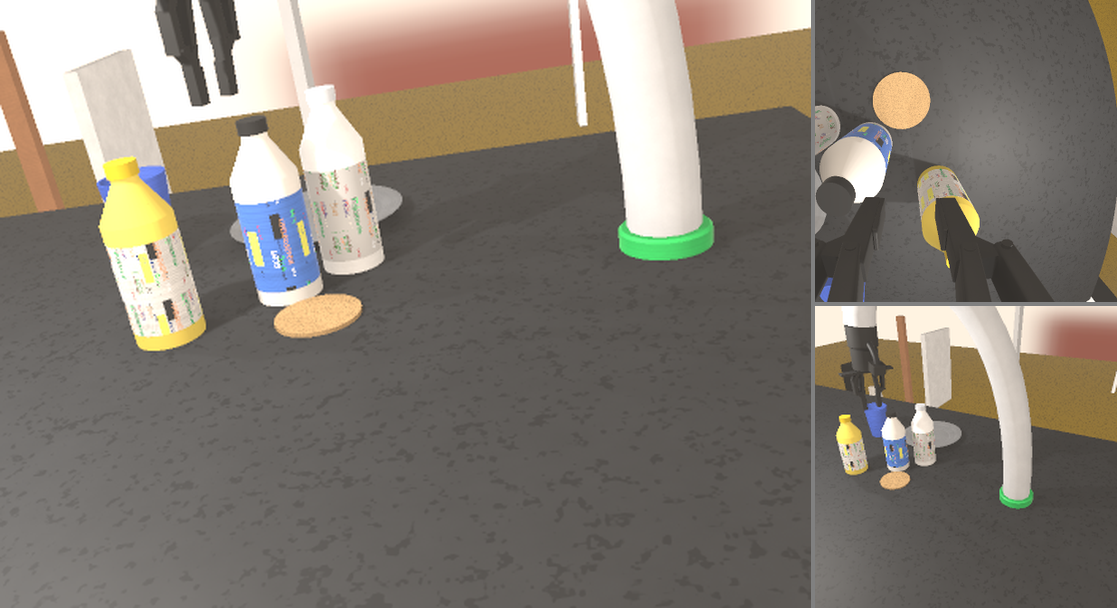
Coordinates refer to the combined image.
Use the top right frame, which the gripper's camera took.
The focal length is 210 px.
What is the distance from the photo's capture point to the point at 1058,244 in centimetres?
49.1

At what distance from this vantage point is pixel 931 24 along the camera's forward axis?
277 millimetres

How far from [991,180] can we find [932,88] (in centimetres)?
18.8

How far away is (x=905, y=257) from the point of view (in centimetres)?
37.6

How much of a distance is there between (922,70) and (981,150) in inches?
6.32

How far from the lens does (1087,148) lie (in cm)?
42.5

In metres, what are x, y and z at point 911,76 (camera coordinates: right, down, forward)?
(-0.076, -0.110, 0.287)

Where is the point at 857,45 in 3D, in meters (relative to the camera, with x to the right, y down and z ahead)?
(-0.152, -0.160, 0.255)

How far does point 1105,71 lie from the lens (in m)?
0.39

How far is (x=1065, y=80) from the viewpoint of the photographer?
1.200 feet

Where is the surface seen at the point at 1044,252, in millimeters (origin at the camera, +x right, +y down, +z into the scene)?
(219, 256, 484)

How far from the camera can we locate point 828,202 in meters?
0.13

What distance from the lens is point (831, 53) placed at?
24.5 cm

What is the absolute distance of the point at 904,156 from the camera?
0.32 meters
